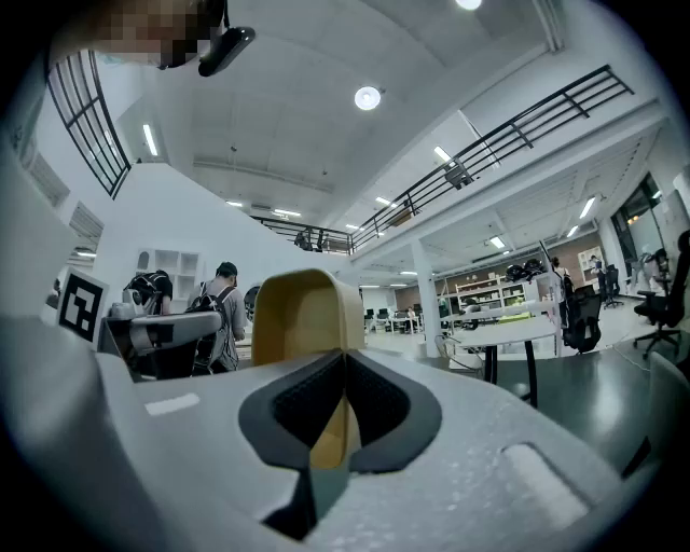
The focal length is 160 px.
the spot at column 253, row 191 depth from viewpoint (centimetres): 556.5
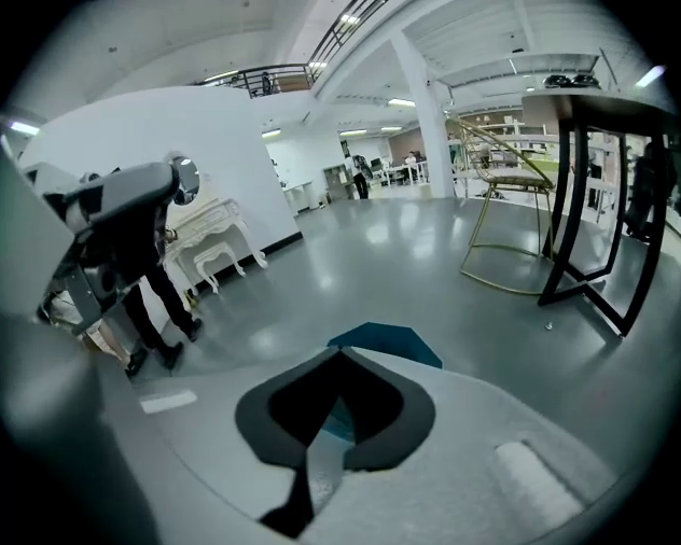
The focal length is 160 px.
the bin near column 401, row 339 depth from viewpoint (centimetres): 29.8
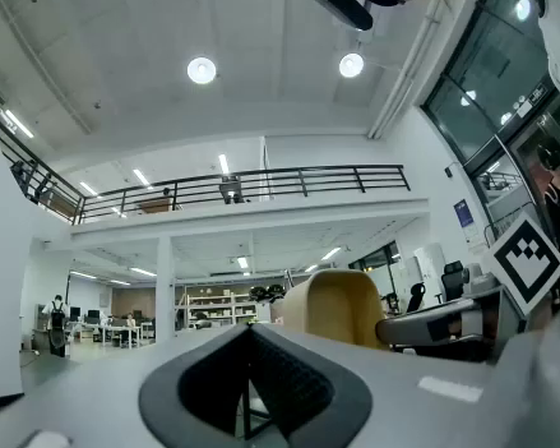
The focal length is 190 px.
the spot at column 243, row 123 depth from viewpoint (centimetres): 407.4
